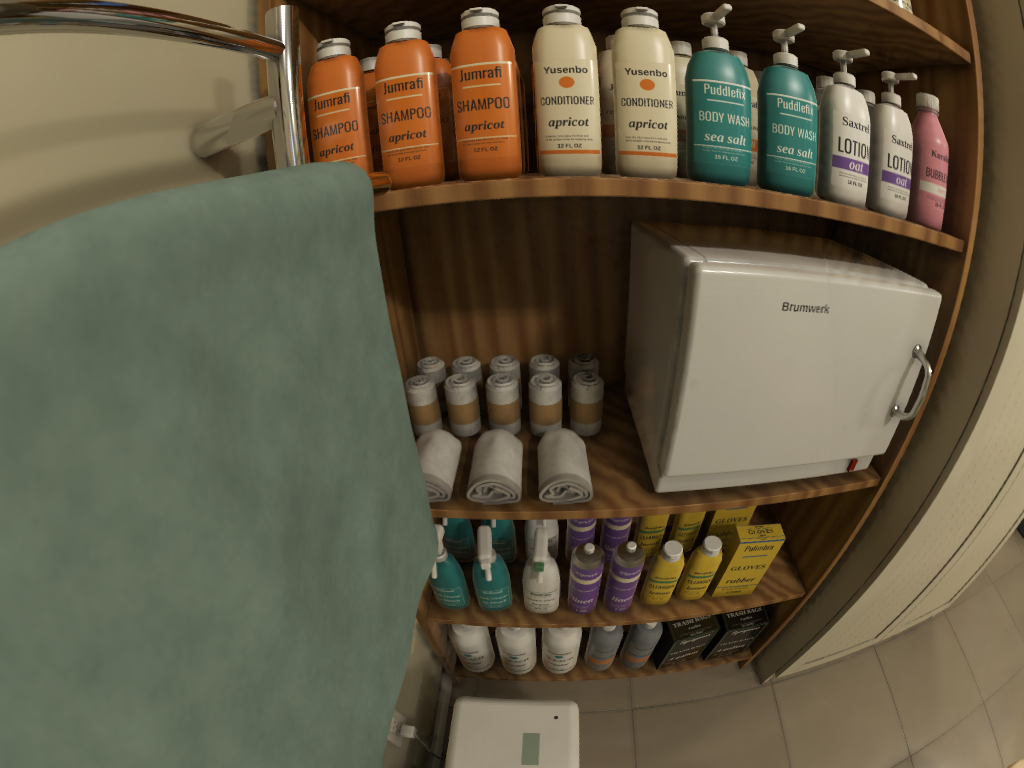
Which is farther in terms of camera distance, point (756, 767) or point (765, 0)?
point (756, 767)

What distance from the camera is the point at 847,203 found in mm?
327

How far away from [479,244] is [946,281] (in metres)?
0.78

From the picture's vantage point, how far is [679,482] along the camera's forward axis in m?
0.53

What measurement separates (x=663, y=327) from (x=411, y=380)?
1.361 feet

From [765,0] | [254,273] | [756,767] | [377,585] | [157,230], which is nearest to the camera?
[157,230]

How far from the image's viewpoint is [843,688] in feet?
2.36

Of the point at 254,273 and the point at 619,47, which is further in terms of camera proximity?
the point at 619,47

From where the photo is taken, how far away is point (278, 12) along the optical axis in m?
0.18

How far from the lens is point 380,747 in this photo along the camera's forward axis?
163 millimetres

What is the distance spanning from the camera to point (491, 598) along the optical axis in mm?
729

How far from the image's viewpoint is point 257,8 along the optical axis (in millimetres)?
230

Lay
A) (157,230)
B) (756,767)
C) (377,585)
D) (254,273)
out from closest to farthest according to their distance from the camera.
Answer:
(157,230) < (254,273) < (377,585) < (756,767)

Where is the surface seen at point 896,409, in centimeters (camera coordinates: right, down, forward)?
(56.7, 3.8, 41.3)

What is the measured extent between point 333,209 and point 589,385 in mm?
524

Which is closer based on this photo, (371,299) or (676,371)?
(371,299)

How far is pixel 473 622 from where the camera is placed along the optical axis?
74.1cm

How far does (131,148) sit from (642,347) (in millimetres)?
655

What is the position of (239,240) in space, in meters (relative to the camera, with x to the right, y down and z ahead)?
(-0.086, -0.046, 0.104)

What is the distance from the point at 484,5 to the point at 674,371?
554mm

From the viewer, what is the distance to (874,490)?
0.51 meters

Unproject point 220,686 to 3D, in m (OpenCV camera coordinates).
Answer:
(-0.087, 0.091, 0.076)

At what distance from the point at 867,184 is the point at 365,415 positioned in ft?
1.87
